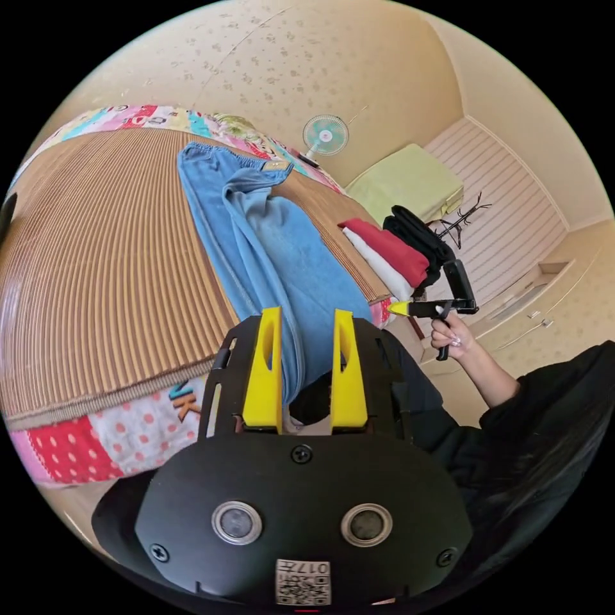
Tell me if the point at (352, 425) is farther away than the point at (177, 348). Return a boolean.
false
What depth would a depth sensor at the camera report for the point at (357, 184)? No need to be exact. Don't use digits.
one hundred sixty-eight centimetres
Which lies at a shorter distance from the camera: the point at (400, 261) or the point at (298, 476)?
the point at (298, 476)
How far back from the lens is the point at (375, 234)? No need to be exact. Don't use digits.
sixty-three centimetres
